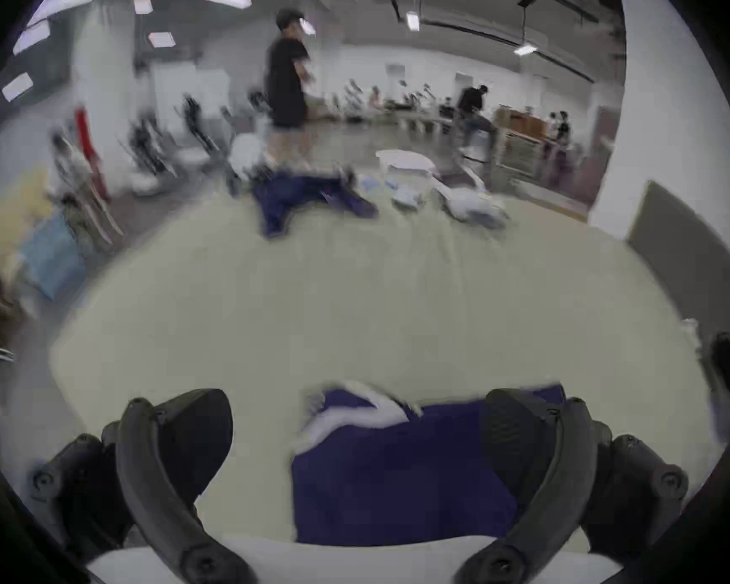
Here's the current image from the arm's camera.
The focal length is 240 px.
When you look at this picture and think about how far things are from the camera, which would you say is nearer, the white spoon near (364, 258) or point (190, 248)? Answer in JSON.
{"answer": null}
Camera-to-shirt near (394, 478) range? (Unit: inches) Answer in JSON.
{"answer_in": 6.9}
